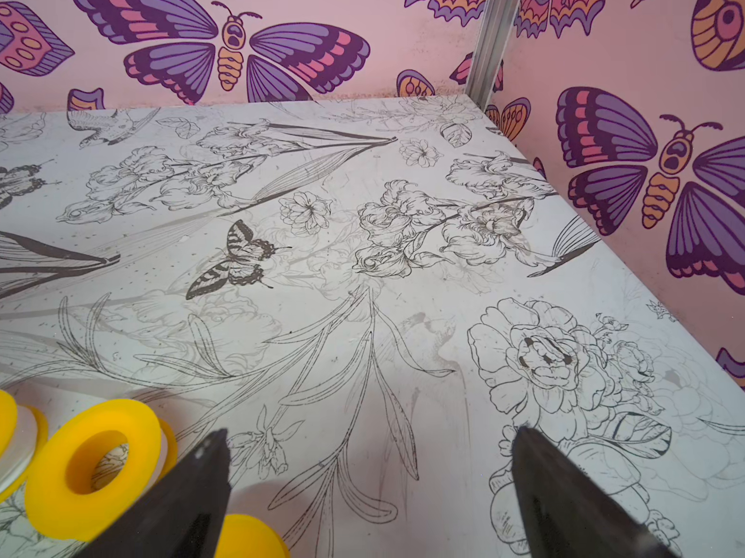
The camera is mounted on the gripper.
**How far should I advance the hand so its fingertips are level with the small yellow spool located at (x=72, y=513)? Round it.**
0.02 m.

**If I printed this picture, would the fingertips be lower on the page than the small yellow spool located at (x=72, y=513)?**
No.

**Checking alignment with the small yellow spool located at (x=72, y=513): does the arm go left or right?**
Left.

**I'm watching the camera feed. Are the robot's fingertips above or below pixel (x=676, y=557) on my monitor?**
Above.

